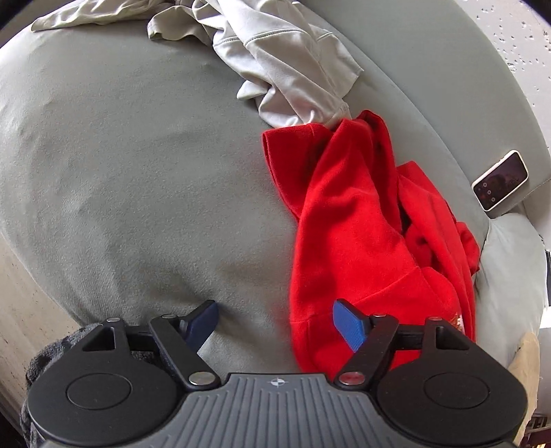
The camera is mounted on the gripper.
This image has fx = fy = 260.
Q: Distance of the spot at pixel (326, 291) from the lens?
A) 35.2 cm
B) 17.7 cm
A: B
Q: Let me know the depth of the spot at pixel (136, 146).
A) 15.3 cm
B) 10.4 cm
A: A
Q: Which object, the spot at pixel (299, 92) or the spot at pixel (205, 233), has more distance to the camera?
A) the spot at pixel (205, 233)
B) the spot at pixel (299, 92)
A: B
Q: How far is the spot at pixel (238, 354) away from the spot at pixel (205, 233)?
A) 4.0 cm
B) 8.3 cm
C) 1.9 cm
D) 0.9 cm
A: B
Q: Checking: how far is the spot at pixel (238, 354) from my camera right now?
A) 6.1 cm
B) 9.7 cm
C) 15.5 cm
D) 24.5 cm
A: C
